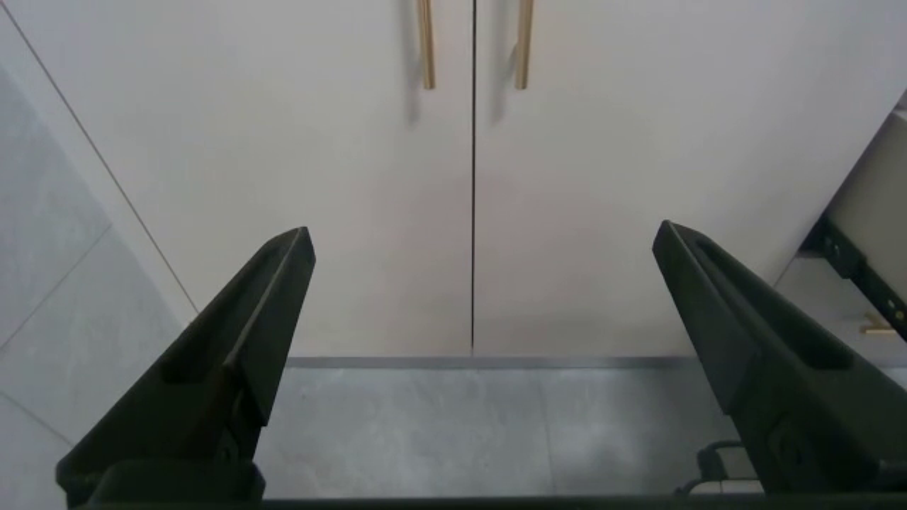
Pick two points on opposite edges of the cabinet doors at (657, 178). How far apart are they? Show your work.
Real size ≈ 36.2 cm
Edges: (476, 178), (842, 178)
Size in the image = 842 − 476 = 366 px
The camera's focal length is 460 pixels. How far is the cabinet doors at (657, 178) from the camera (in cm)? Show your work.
Distance = focal length × real size / size in the image = 460 × 36.2 / 366 = 45.5 cm
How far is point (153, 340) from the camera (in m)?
0.559
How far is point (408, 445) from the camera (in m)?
0.719
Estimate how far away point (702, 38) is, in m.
0.351
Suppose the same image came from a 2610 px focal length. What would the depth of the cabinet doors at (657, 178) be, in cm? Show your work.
Distance = focal length × real size / size in the image = 2610 × 36.2 / 366 = 258.1 cm
